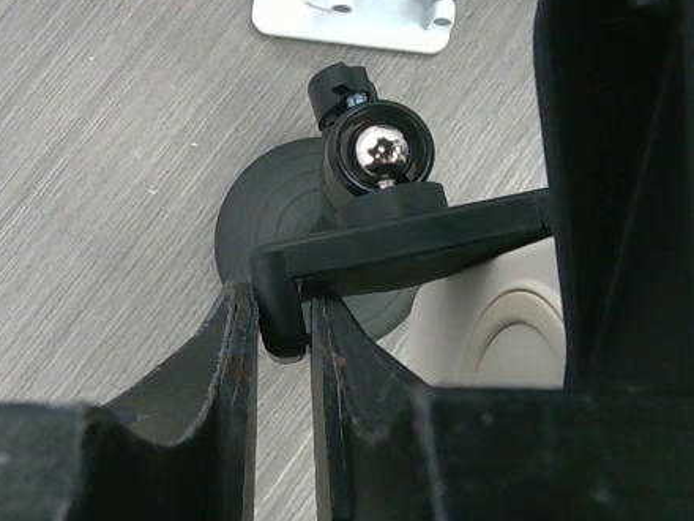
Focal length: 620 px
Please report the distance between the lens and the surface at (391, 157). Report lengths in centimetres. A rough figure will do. approximately 15 cm
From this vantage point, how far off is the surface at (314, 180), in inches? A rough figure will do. approximately 13 in
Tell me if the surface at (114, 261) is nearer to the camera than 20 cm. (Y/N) N
